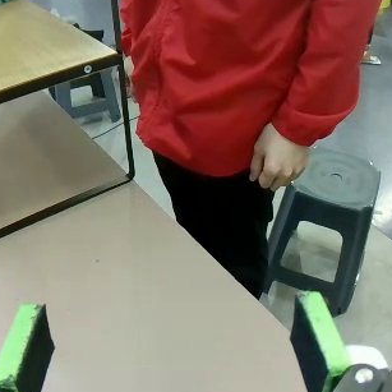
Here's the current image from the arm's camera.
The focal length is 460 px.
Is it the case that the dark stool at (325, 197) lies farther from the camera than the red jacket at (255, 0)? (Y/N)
Y
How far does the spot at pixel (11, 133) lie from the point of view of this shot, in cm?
63 centimeters
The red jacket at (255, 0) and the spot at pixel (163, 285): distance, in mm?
344 millimeters
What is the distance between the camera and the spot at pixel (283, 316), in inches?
54 inches
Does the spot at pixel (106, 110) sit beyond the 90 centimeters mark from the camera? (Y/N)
Y
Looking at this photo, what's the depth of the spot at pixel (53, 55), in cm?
44 centimeters
